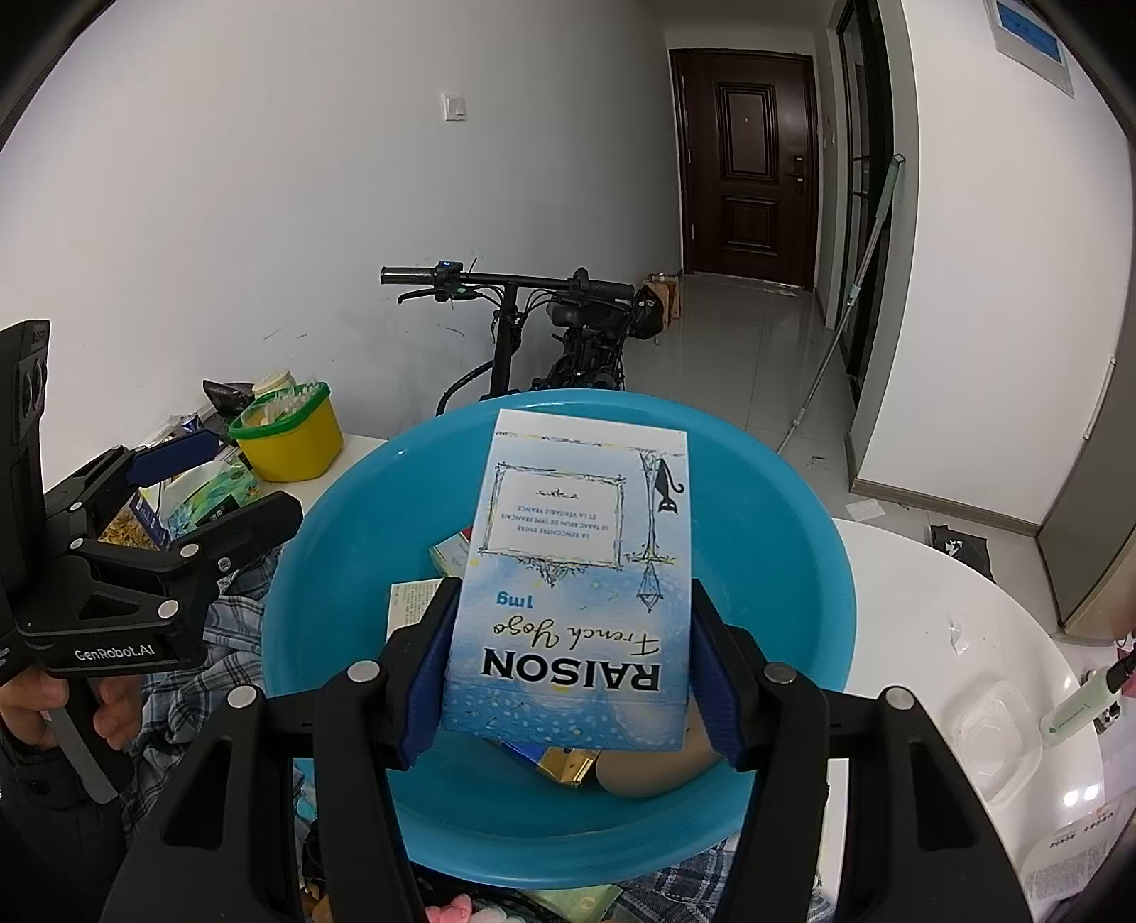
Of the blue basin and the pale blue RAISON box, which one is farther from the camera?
the blue basin
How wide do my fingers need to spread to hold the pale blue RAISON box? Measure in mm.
55 mm
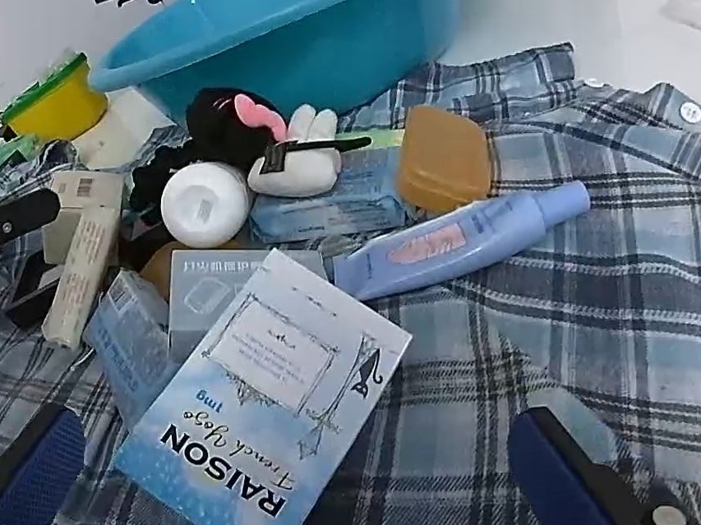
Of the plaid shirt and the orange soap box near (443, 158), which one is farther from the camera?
the orange soap box
